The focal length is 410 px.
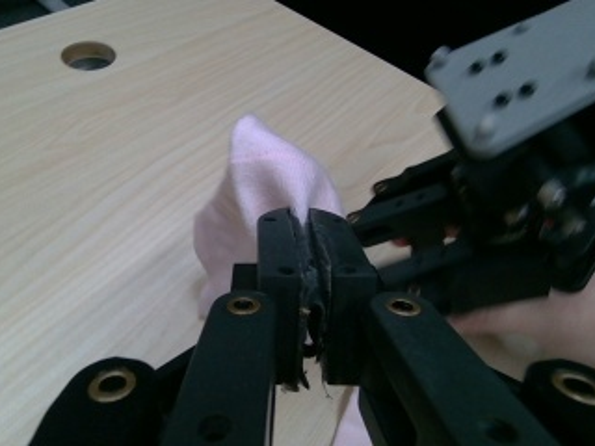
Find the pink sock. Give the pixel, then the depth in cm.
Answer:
(270, 183), 15.5 cm

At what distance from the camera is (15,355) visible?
8.03 inches

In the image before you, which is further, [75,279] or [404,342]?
[75,279]

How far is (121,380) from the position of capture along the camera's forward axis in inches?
2.36

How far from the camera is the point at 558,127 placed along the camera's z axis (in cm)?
14.2

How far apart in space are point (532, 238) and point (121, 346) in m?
0.208

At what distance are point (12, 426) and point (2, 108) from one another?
0.248 meters

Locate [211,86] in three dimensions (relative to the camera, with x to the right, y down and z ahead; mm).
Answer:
(-83, -131, 379)

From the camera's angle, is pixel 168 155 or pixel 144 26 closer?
pixel 168 155

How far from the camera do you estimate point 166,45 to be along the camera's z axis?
405 millimetres

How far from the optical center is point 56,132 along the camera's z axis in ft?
0.995

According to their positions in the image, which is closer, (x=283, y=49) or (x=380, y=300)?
(x=380, y=300)

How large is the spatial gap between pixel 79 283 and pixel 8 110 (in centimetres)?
17.7

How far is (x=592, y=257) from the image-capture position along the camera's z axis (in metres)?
0.162

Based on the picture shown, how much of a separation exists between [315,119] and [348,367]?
0.322 meters

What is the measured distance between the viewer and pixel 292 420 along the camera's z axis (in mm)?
218

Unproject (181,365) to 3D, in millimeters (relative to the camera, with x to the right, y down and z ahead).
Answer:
(-20, 25, 69)

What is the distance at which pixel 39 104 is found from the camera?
1.041 feet
